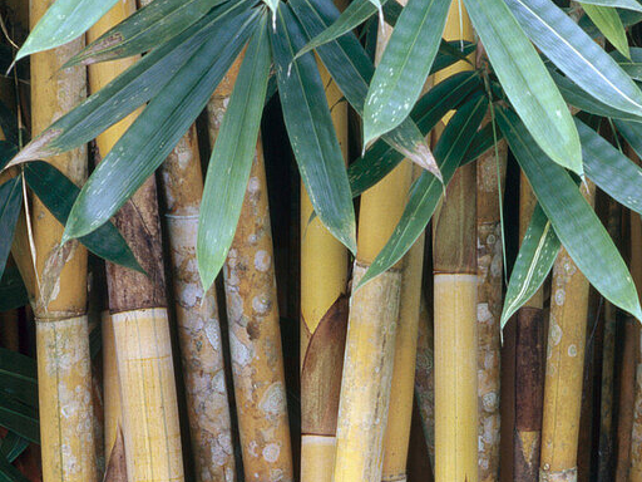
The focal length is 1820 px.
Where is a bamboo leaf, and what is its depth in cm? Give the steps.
Location: (232, 156)
Endpoints: (205, 286), (265, 20)
Size in pixels = sqrt((265 - 205)**2 + (286 - 20)**2) = 273 px
Physical size ~ 23.4 cm
Depth = focal length * physical size / size in pixels = 1820 * 23.4 / 273 = 156.0 cm
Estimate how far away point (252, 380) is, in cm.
195.0
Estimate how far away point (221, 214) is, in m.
1.55
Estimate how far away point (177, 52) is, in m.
1.62
